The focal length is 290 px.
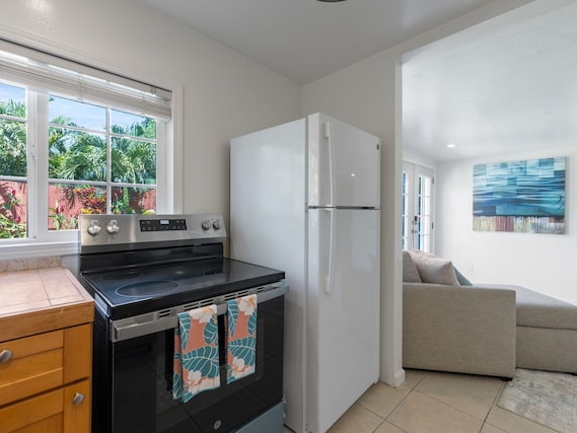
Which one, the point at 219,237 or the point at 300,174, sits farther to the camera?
the point at 219,237

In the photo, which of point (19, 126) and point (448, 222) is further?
point (448, 222)

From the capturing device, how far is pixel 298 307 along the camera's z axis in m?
1.55

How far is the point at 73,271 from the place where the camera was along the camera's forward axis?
1.42 meters

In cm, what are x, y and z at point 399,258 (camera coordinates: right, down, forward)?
(77, 29, 206)

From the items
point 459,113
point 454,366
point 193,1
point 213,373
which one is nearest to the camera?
point 213,373

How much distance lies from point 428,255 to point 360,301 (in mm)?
1203

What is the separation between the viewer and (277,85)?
7.90 feet

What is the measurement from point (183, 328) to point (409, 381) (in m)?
1.81

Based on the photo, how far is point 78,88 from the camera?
1.43 m

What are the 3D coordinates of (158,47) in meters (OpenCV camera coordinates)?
(-0.75, -0.98, 1.69)

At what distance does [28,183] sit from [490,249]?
236 inches

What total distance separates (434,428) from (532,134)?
12.9 feet

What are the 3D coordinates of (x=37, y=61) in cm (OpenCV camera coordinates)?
(-114, -70, 130)

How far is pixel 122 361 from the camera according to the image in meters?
0.94

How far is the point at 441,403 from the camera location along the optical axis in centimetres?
187

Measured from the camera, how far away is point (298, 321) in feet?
5.09

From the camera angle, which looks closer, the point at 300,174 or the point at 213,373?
the point at 213,373

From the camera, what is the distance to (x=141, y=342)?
38.4 inches

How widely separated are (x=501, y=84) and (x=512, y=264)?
356 cm

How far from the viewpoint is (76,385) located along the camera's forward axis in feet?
3.02

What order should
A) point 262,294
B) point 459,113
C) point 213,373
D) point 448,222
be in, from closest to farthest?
1. point 213,373
2. point 262,294
3. point 459,113
4. point 448,222

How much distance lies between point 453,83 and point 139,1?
7.70 ft
